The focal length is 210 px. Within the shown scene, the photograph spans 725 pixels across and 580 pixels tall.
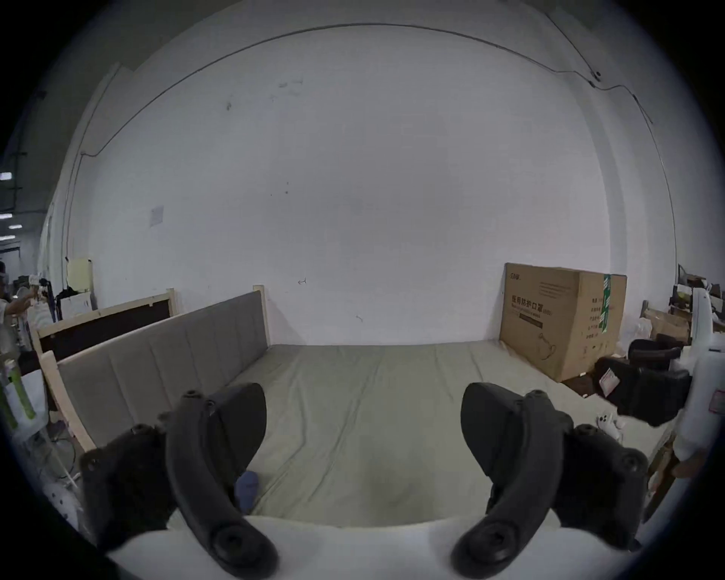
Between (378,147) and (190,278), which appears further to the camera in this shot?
(190,278)

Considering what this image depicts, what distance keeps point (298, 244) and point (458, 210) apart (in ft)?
3.12

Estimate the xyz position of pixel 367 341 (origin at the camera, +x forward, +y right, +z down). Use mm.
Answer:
(1248, 25, 299)

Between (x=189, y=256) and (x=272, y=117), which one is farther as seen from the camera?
(x=189, y=256)

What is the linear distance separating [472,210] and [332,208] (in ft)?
2.68

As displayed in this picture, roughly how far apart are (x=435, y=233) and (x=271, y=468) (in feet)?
4.12

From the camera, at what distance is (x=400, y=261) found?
117.1 centimetres

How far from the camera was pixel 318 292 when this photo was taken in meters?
1.22

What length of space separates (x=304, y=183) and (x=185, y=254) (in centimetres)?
102.9

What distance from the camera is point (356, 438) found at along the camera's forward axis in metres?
0.53

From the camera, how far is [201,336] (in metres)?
0.65

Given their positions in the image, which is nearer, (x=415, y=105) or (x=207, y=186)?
(x=415, y=105)

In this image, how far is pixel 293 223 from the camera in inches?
45.70

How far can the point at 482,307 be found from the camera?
1.19 metres

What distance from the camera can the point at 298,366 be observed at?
3.220 ft

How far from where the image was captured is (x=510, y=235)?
1.11 m

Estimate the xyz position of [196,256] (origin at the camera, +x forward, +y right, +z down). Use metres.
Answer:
(1.213, -1.181, -0.242)

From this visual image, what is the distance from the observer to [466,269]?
1.16m

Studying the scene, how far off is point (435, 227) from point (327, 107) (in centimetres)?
103.9

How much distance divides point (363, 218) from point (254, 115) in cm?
113.4

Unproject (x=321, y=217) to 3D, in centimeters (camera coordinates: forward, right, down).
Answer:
(115.1, -23.6, -41.6)
